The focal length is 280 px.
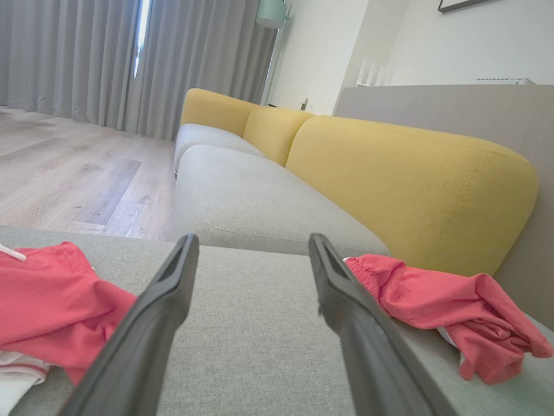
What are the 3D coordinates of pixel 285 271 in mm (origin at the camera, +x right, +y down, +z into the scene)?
(12, 91, 404)

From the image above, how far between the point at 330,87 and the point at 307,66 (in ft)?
1.886

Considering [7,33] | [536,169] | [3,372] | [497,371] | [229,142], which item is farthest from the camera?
[7,33]

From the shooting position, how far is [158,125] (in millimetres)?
3249

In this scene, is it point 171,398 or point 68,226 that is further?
point 68,226

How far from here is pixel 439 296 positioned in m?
0.323

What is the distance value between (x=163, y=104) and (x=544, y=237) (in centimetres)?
340.3

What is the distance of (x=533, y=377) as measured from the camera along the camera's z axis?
0.338m

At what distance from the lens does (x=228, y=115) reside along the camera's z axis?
2650mm

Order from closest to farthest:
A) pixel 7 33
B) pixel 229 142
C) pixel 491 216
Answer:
pixel 491 216 < pixel 229 142 < pixel 7 33

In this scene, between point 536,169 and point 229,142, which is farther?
point 229,142

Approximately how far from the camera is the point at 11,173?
49.50 inches

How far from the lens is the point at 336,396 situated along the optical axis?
22.4cm

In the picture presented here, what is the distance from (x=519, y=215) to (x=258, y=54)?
3.262m

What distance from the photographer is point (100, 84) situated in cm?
291.9

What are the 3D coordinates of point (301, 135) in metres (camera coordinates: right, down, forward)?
(0.133, -0.402, 1.611)

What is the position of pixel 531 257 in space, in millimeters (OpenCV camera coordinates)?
(706, 139, 812)

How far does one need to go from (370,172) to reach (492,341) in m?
0.761

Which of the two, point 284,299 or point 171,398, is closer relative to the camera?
point 171,398

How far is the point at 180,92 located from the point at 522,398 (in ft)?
11.725

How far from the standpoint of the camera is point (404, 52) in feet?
5.921

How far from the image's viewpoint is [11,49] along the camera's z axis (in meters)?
2.526

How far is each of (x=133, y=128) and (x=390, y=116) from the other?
285.1 centimetres
